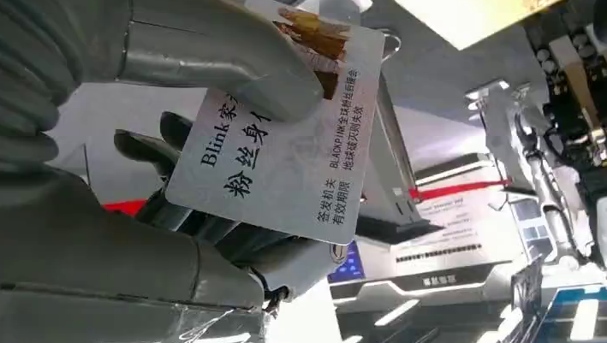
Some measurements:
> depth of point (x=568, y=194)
Approximately 177.8 centimeters
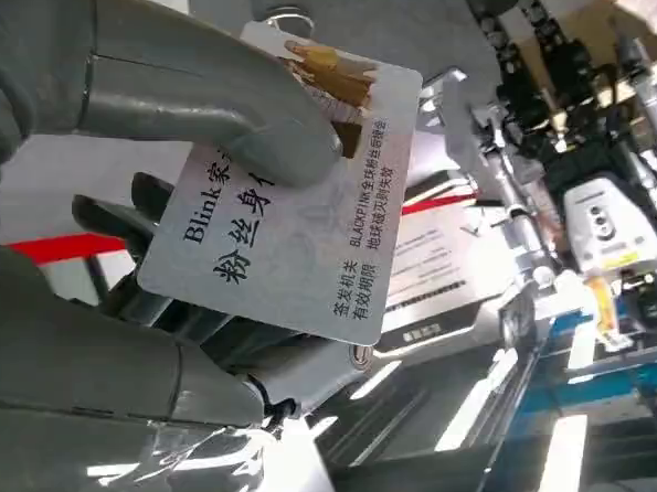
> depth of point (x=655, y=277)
Approximately 173.9 centimeters
